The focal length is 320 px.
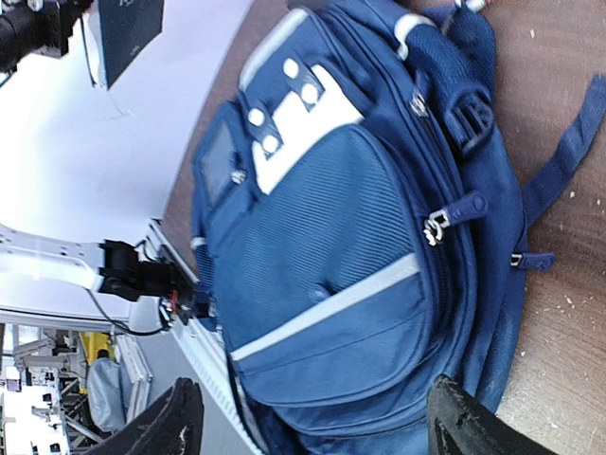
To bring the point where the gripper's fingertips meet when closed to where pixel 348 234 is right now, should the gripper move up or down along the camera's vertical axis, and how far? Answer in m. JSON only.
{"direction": "up", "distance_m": 0.049}

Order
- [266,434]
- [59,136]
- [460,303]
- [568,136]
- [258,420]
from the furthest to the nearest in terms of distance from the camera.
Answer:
[59,136] → [258,420] → [266,434] → [568,136] → [460,303]

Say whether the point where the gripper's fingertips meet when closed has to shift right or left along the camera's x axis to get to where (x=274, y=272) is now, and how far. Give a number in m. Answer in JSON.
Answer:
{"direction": "left", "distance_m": 0.027}

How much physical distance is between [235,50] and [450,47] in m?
0.513

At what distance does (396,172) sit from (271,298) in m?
0.139

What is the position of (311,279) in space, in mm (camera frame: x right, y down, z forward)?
(3, 35, 206)

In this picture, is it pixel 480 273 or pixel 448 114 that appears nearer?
pixel 480 273

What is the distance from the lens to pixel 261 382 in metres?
0.257

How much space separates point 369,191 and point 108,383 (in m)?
0.738

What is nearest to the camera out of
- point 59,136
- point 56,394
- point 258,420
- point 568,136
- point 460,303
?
point 460,303

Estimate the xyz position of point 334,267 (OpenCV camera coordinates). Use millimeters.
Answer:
(16, 25, 192)

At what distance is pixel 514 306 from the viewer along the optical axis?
0.527ft

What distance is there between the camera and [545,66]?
193 mm

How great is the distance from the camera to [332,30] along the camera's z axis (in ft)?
0.781

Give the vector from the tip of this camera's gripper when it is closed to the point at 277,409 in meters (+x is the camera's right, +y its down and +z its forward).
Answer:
(-0.029, 0.114, 0.170)

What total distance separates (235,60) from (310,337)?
22.00 inches

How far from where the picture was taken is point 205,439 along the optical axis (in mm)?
413

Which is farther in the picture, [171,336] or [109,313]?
[109,313]

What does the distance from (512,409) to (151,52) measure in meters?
0.783

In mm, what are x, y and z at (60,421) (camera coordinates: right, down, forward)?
(-2678, 2116, 2292)

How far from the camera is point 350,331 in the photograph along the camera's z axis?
0.180m

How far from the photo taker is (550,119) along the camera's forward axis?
191 mm

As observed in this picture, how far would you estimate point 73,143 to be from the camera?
1.693 feet

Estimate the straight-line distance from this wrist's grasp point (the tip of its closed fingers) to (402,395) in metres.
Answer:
0.088

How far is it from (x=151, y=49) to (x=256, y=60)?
0.404 metres

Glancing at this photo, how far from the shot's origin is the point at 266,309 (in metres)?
0.249

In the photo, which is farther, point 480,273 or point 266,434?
point 266,434
